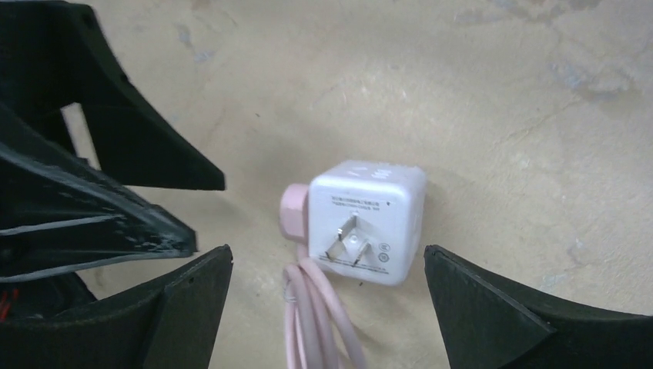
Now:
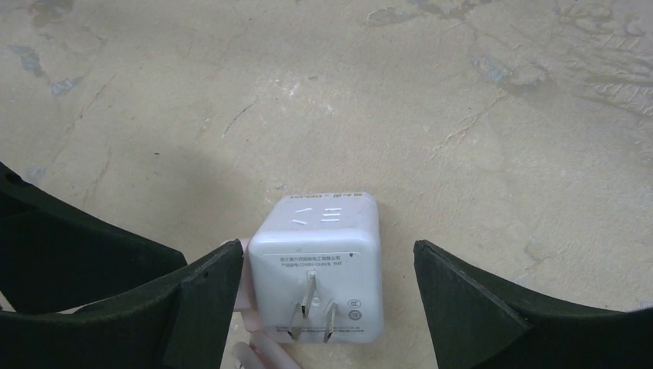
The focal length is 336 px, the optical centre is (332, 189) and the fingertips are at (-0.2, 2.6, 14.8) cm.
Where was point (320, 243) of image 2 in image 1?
[365, 190]
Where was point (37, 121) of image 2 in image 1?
[180, 81]
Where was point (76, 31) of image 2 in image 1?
[218, 15]
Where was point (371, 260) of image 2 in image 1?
[404, 212]
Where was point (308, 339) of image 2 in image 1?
[342, 270]
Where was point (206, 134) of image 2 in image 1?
[298, 105]
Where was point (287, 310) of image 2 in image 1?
[329, 241]
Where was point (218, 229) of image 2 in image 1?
[293, 181]
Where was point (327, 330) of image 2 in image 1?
[358, 263]
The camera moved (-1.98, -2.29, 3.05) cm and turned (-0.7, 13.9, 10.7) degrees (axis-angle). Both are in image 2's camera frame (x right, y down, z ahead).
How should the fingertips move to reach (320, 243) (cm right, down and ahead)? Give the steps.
Match in image 1: (365, 190)
Lens distortion: small
Corrected for the turn = (365, 190) rotated by (0.7, -13.9, -10.7) degrees = (283, 187)
Disparity in y = 187 - 243 = -56 px
Pixels from centre = 187 - 189 = -2 px
Depth = (focal length · move down - pixels from centre · move ahead) / disparity = (336 · (-2.29) - (-2) · 3.05) / (-56) = (-769.44 - (-6.1)) / (-56) = -763.34 / (-56) = 13.6 cm
Right of the camera = (x - centre x) · depth / focal length = (320 - 332) · 13.6 / 336 = -0.5 cm
Down from the camera = (y - centre y) · depth / focal length = (243 - 189) · 13.6 / 336 = 2.2 cm
From the fingertips = (right, down, depth) - fingertips = (-0.5, 2.2, 13.6) - (-0.2, 2.6, 14.8) = (-0.3, -0.4, -1.2) cm
Between the fingers? maybe
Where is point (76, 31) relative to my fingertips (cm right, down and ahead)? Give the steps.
Match in image 1: (218, 15)
Lens distortion: small
Corrected for the turn = (218, 15) rotated by (0.7, -13.9, -10.7) degrees = (79, 21)
Disparity in y = 21 - 31 = -10 px
Pixels from centre = 21 - 189 = -168 px
Depth = (focal length · move down - pixels from centre · move ahead) / disparity = (336 · (-2.29) - (-168) · 3.05) / (-10) = (-769.44 - (-512.4)) / (-10) = -257.04 / (-10) = 25.7 cm
Right of the camera ≈ -19.9 cm
Down from the camera ≈ -12.3 cm
From the fingertips = (right, down, depth) - fingertips = (-19.9, -12.3, 25.7) - (-0.2, 2.6, 14.8) = (-19.7, -14.9, 10.9) cm
Between the fingers? no
